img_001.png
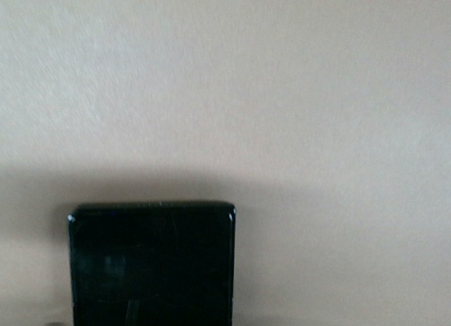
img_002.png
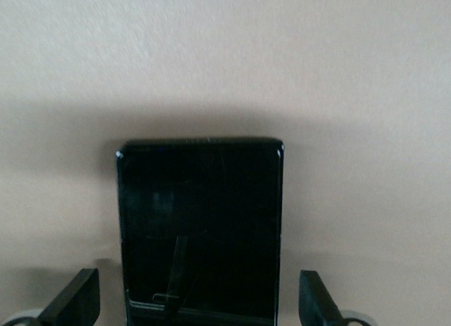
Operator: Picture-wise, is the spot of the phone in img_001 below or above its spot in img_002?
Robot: below
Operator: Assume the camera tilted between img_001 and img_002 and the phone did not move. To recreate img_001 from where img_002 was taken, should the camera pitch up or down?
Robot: up
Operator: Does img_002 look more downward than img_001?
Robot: yes
